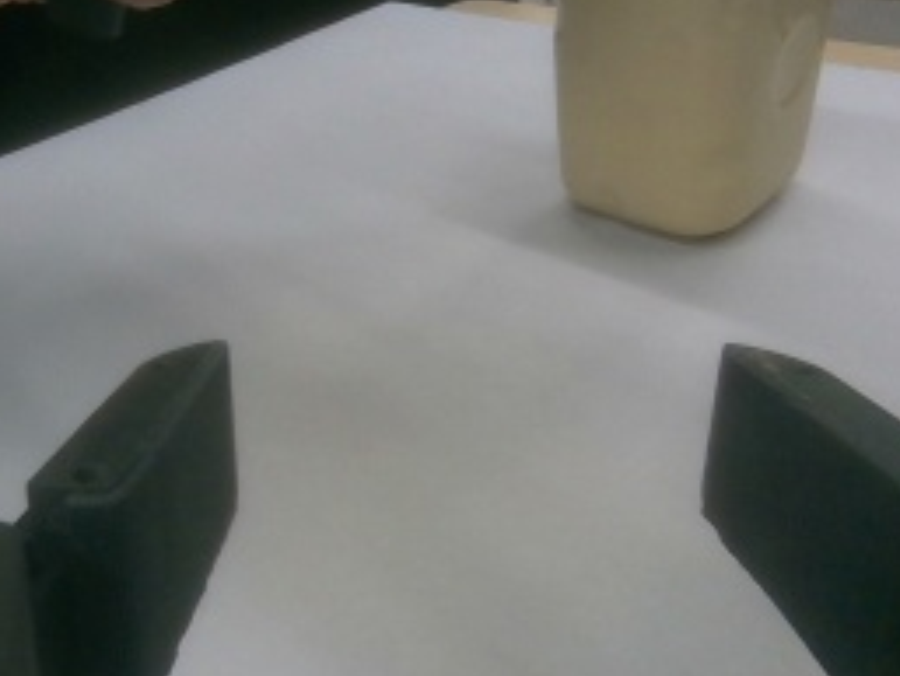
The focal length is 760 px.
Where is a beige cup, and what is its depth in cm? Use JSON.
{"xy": [695, 22], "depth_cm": 25.3}
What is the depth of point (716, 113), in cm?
26.9
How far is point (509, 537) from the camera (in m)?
0.210
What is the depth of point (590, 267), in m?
0.307
